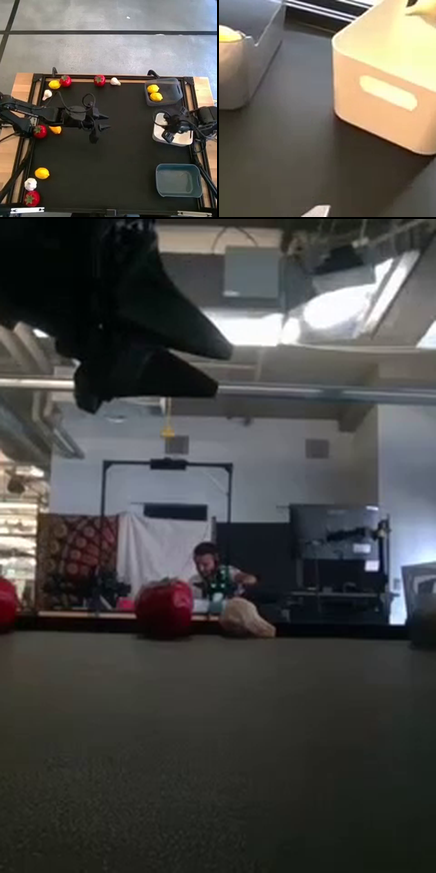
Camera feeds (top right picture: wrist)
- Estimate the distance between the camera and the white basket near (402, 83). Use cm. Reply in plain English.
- Relative to the camera, the white basket near (402, 83) sits at a depth of 35.1 cm.
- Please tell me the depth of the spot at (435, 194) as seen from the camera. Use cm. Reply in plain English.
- Looking through the camera, the spot at (435, 194) is about 35.2 cm away.
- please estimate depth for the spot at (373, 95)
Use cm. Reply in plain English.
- Along the camera's viewing axis, the spot at (373, 95) is 37.5 cm out.
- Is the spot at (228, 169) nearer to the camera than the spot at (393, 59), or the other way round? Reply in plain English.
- Between the spot at (393, 59) and the spot at (228, 169), the lens is nearest to the spot at (228, 169).
